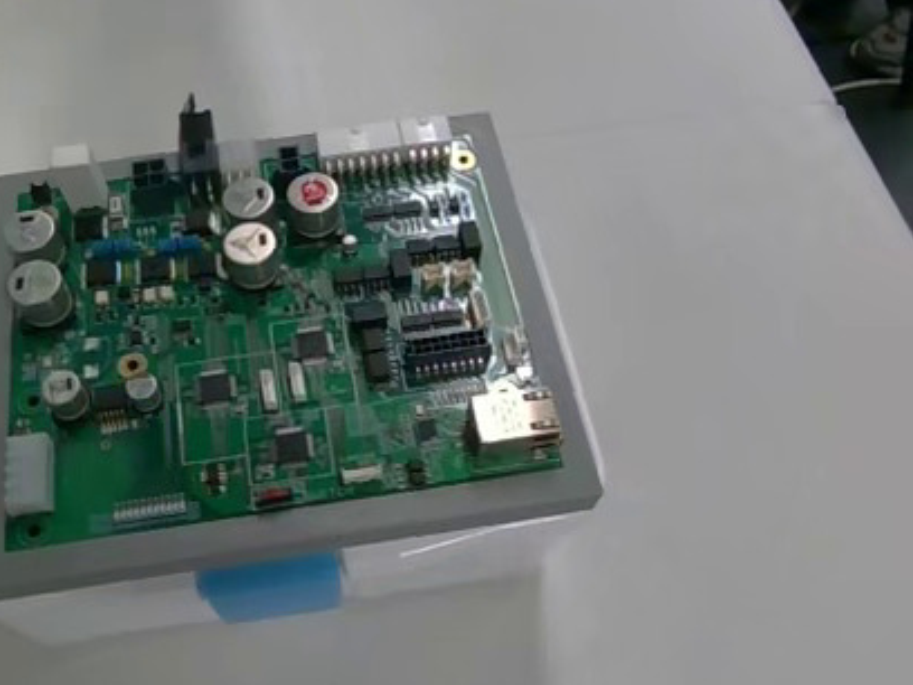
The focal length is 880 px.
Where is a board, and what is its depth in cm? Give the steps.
Location: (408, 339)
Endpoints: (11, 365), (516, 293)
Size in the image = sqrt((516 - 11)^2 + (365 - 293)^2) = 510 px
Real size ≈ 17.0 cm
Depth = focal length * real size / size in the image = 880 * 17.0 / 510 = 29.3 cm
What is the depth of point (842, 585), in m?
0.392
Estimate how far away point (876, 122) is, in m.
1.516
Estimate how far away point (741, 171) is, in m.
0.516
